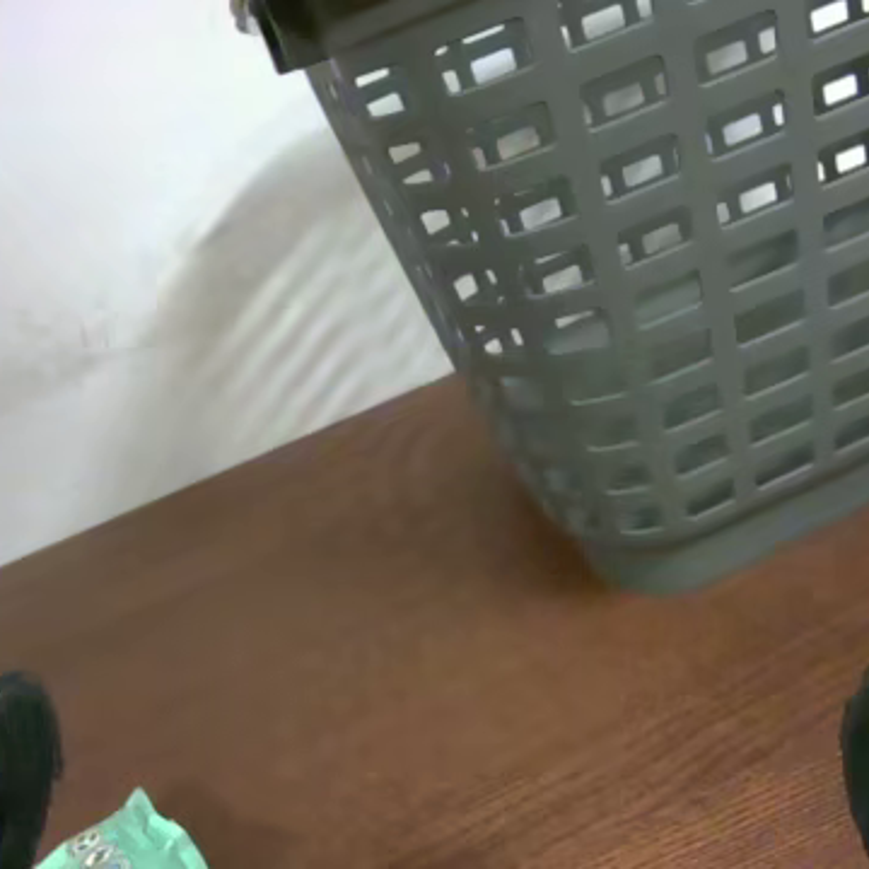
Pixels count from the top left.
To aim at the green food pouch, must I shift up or down in what my camera sees?
(A) down (B) up
A
Would the hand remain short of the green food pouch following a 7 cm forward move along its axis?
(A) Yes (B) No
A
Does the end effector need a leftward or rightward shift to align with the green food pouch?
(A) left (B) right
A
